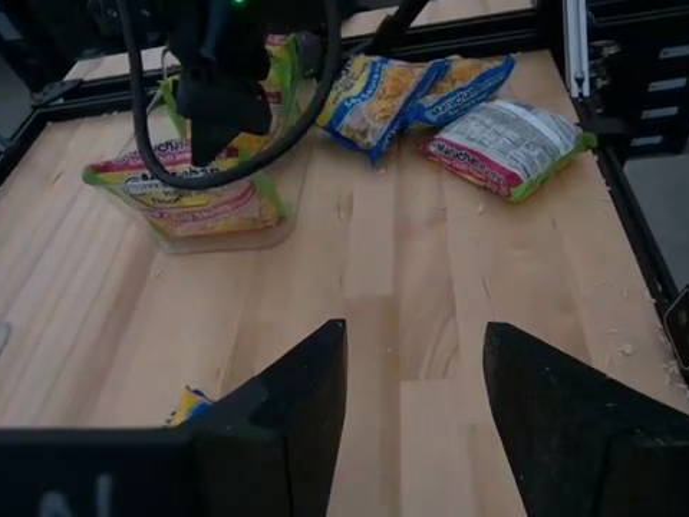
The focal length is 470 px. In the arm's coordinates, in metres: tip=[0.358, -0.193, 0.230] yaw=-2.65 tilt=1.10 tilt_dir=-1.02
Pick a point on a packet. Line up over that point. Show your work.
Packet: at (511, 142)
Going straight down, the gripper lands: below the image
Offset right in the image: about 0.095 m
Offset up in the image: about 0.319 m
Image right, in the arm's axes = (cos(yaw), sin(yaw)) = (cos(-2.65), sin(-2.65)) = (-0.882, -0.472)
Image up, in the arm's axes = (-sin(yaw), cos(yaw)) = (0.472, -0.882)
Move = offset right * image right + offset up * image up = 0.095 * (-0.882, -0.472) + 0.319 * (0.472, -0.882) = (0.067, -0.326) m
Goal = tip + move = (0.358, -0.193) + (0.067, -0.326) = (0.425, -0.519) m
Length of the move = sqrt(0.067^2 + (-0.326)^2) = 0.333 m
Lined up before the move (within 0.02 m)? 0.333 >= 0.02, so no
